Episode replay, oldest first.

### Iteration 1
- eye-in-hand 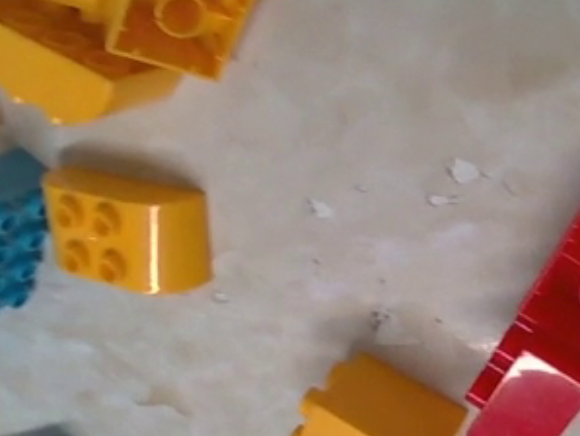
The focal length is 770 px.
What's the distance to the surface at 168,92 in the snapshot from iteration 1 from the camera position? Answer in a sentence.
I'd estimate 24.4 centimetres.
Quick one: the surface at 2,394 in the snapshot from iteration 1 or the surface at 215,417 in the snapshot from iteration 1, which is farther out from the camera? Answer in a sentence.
The surface at 2,394 in the snapshot from iteration 1 is the more distant one.

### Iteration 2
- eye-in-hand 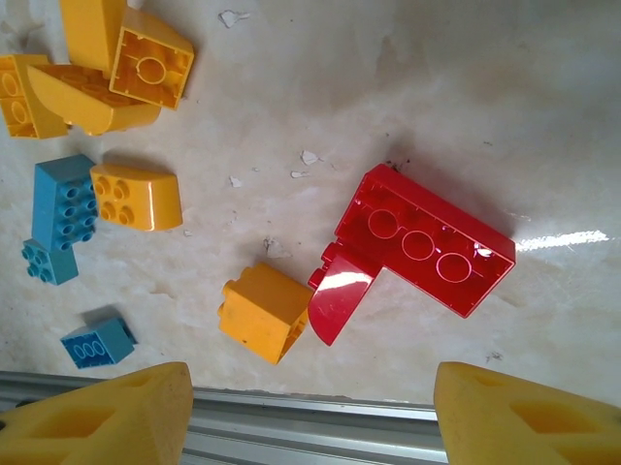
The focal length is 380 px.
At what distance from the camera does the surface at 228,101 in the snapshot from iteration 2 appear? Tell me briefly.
Around 19.0 centimetres.
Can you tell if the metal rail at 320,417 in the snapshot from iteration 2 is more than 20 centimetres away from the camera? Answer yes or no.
yes

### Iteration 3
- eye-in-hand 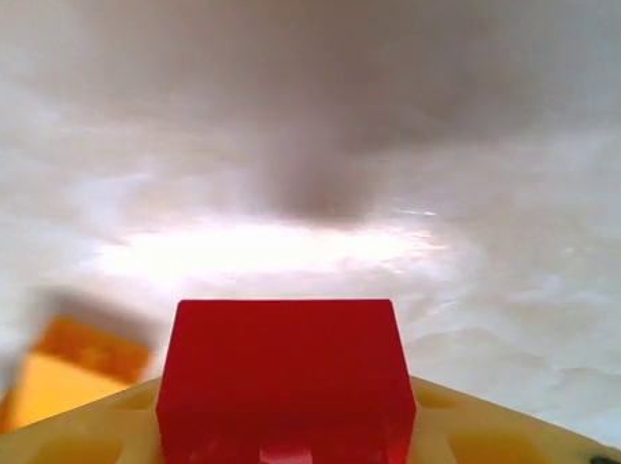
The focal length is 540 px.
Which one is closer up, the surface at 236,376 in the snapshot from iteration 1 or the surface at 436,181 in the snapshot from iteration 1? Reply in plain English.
Looks like the surface at 436,181 in the snapshot from iteration 1.
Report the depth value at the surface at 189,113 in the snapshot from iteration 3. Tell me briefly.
Roughly 11.8 centimetres.
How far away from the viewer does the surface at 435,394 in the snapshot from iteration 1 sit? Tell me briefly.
22.8 centimetres, roughly.
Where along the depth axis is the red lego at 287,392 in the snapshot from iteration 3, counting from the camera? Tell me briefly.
Maybe 7.3 centimetres.
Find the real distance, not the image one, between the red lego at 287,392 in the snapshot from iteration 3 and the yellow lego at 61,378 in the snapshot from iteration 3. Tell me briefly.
9.8 centimetres or so.
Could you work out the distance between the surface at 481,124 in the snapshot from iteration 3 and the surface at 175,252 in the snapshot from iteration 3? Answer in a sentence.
It comes to 8.0 centimetres.
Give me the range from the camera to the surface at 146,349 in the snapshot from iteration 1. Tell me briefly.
Looks like 29.4 centimetres.
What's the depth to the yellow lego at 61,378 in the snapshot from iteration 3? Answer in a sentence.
The camera is 14.5 centimetres from the yellow lego at 61,378 in the snapshot from iteration 3.
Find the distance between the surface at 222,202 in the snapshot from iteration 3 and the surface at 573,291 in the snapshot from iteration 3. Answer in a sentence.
It comes to 8.9 centimetres.
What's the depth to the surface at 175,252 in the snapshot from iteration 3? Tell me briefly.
About 13.8 centimetres.
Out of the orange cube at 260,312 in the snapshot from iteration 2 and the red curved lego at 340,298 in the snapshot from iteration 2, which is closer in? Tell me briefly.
the red curved lego
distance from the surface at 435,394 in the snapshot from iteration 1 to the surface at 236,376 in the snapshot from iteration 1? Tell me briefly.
Somewhere around 7.7 centimetres.
